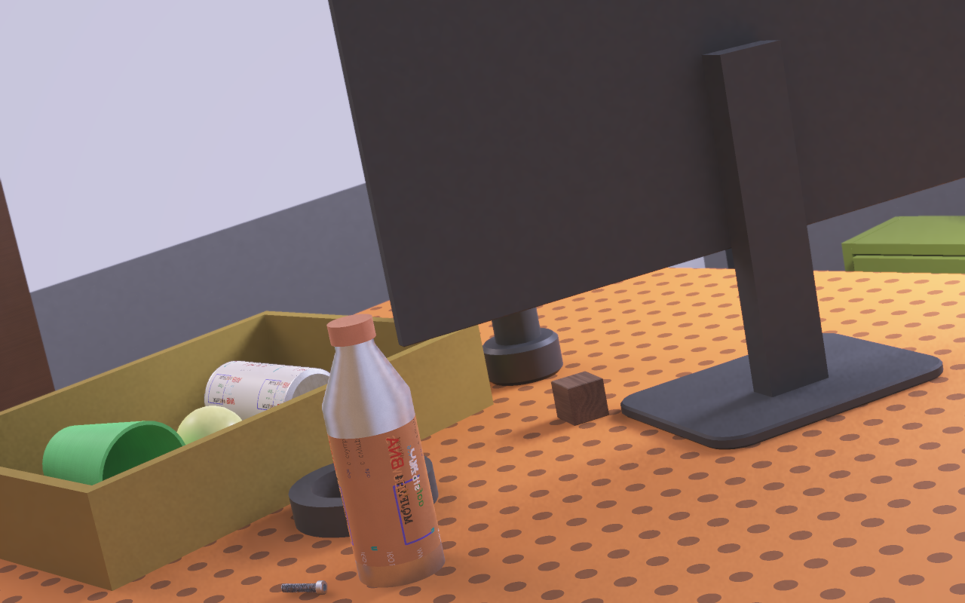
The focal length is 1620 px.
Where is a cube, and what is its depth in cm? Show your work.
Pixel: (580, 398)
Edge pixels: (555, 403), (605, 393)
Size in pixels = sqrt((605 - 555)^2 + (403 - 393)^2) = 51 px
Actual size ≈ 4.2 cm
Depth = focal length * actual size / size in pixels = 1620 * 4.2 / 51 = 133.4 cm
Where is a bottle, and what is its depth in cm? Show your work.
Pixel: (378, 460)
Edge pixels: (348, 315), (405, 584)
Size in pixels = sqrt((405 - 348)^2 + (584 - 315)^2) = 275 px
Actual size ≈ 18.0 cm
Depth = focal length * actual size / size in pixels = 1620 * 18.0 / 275 = 106.0 cm
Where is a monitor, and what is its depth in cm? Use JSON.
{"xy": [653, 169], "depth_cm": 122.3}
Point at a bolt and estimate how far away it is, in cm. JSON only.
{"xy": [306, 587], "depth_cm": 107.6}
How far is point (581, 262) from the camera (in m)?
1.21
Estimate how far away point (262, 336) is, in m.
1.60
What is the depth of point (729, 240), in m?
1.26
